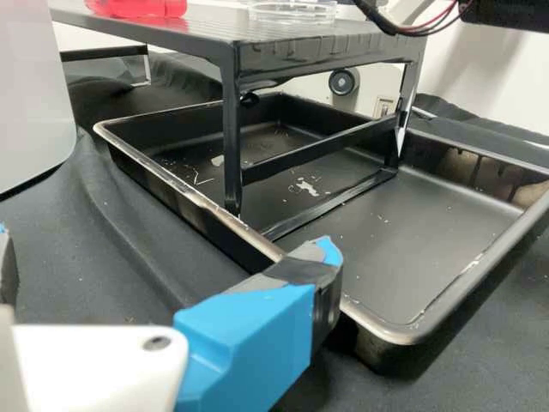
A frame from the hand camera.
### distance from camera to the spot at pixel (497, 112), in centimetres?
Maybe 60.8 centimetres.

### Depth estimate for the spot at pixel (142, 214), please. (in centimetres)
I'd estimate 33.5 centimetres.

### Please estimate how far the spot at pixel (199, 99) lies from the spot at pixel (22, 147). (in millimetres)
It comes to 338 millimetres.

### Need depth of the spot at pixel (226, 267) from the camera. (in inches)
I'd estimate 10.9 inches.

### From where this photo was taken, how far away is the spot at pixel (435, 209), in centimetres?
Around 36.4 centimetres.

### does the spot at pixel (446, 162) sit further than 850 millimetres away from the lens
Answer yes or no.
no

